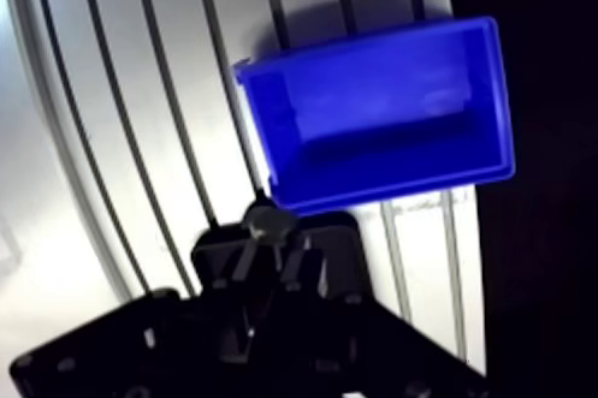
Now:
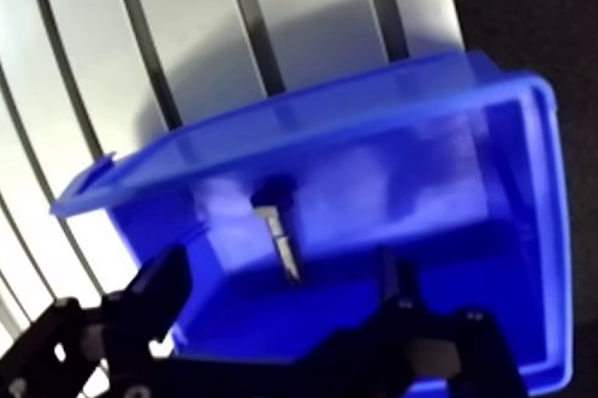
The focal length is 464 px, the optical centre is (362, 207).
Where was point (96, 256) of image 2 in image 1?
[200, 139]
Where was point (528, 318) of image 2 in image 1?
[489, 149]
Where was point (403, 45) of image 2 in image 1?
[422, 12]
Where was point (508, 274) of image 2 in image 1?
[476, 137]
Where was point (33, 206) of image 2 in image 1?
[151, 103]
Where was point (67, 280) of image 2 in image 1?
[164, 163]
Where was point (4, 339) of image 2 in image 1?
[77, 229]
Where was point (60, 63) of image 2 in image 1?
[204, 2]
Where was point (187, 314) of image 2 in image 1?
[281, 162]
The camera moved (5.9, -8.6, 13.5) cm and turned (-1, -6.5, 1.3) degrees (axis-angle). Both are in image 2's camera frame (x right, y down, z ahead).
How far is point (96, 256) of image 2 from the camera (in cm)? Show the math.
Match in image 1: (200, 139)
Lens distortion: too large to triangulate
Depth ~ 22.8 cm
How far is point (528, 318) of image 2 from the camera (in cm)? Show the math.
Match in image 1: (489, 149)
Lens distortion: too large to triangulate
Depth ~ 15.5 cm
